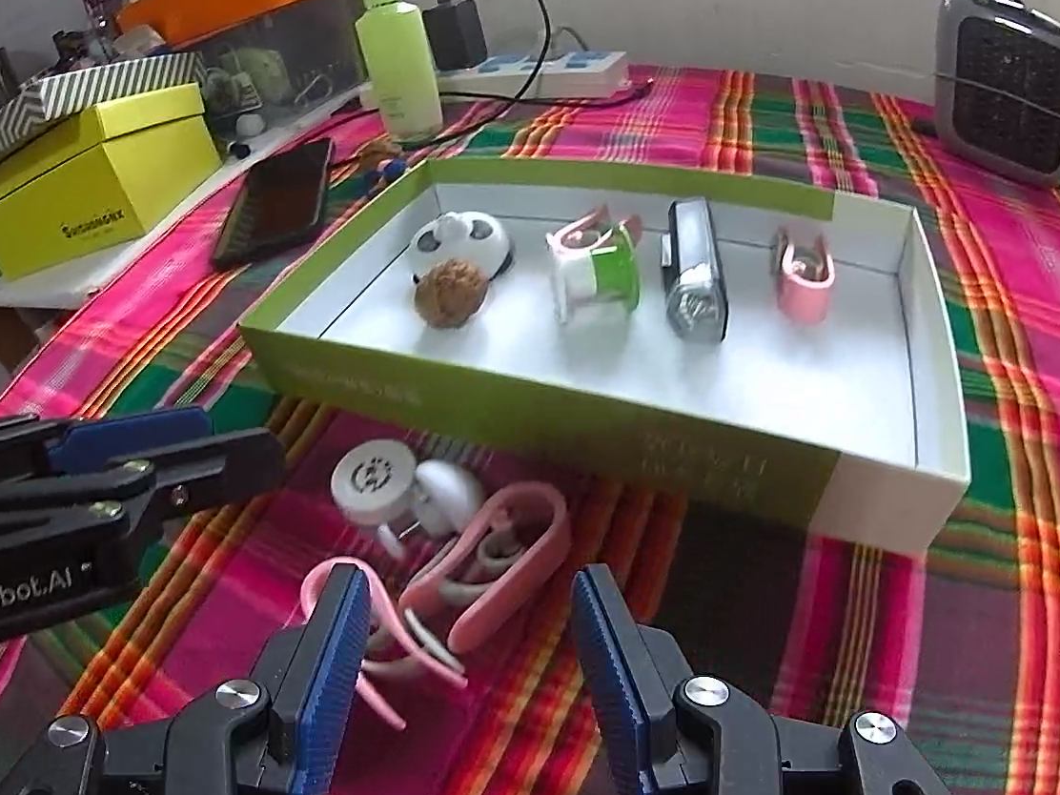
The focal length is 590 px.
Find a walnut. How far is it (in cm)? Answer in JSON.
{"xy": [453, 288], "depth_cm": 21.9}
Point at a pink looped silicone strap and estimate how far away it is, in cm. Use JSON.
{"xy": [513, 572], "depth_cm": 13.9}
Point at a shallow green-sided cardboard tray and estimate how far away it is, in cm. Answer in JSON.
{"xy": [897, 477], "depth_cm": 11.1}
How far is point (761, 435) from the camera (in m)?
0.126
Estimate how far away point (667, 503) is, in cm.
16.1
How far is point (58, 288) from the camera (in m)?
0.430
